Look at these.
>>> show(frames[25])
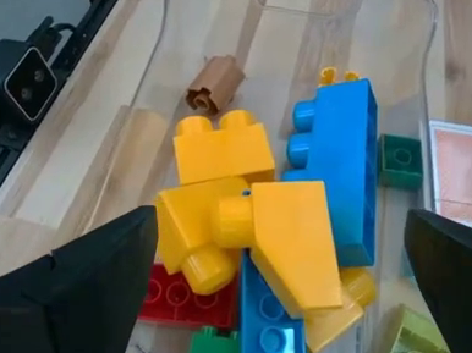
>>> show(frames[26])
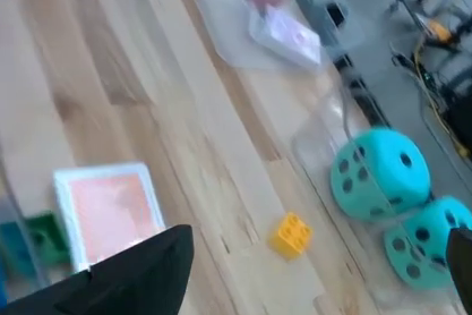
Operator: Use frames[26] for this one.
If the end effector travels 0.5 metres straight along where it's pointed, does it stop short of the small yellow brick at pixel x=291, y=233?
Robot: no
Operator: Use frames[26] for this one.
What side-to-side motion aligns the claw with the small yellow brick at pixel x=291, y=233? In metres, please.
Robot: left by 0.008 metres
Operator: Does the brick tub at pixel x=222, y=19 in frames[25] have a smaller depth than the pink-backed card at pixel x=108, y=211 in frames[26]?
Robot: no
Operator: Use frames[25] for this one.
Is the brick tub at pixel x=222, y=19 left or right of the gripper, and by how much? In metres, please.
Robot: left by 0.034 metres
